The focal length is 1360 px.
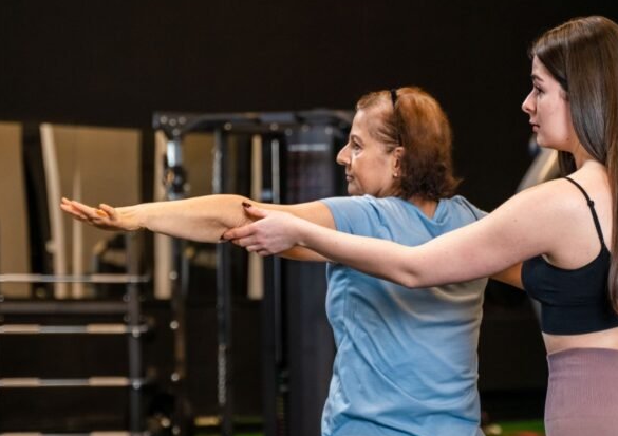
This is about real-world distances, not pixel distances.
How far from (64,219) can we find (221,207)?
7.15 metres

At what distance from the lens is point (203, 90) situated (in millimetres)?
9443

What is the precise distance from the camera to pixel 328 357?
21.0ft

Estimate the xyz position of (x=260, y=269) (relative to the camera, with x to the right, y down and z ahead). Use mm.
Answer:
(-353, 376, 9899)

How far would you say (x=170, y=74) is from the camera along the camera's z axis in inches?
369

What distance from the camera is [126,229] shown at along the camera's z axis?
7.48ft

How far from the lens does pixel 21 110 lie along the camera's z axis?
894 cm

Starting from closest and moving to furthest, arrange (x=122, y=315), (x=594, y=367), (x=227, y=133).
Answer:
(x=594, y=367), (x=227, y=133), (x=122, y=315)

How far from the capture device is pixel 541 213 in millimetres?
1907

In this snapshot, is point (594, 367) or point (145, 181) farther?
point (145, 181)

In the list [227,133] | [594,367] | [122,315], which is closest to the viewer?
[594,367]

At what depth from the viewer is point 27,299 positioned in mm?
8866

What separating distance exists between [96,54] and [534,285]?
7459mm

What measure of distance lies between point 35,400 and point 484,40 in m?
4.10

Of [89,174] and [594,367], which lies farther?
[89,174]

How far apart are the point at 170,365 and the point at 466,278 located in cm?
747

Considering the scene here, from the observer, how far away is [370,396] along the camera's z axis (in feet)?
7.41

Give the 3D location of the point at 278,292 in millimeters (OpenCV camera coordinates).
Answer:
(-148, 363, 6584)

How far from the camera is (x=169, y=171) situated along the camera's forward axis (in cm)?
640

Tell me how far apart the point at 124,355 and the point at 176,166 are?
3089mm

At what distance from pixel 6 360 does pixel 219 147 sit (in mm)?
3040

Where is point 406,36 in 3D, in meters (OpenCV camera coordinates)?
(0.70, -1.31, 9.87)

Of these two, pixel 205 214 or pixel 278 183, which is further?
pixel 278 183
